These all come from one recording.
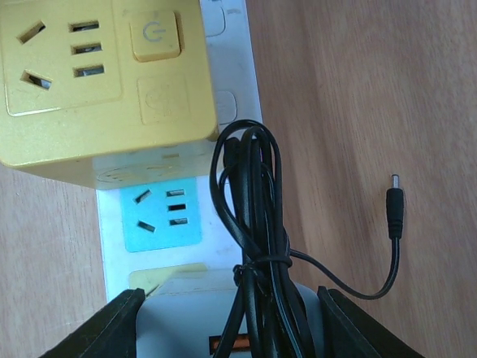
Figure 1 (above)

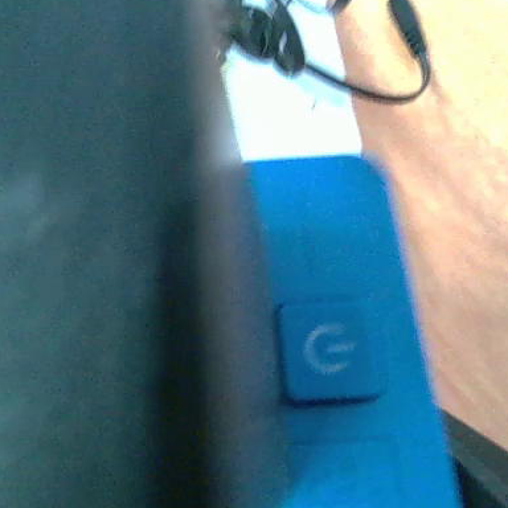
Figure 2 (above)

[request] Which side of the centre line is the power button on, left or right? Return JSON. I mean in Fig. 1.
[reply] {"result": "left"}
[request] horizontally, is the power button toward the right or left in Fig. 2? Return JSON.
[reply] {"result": "right"}
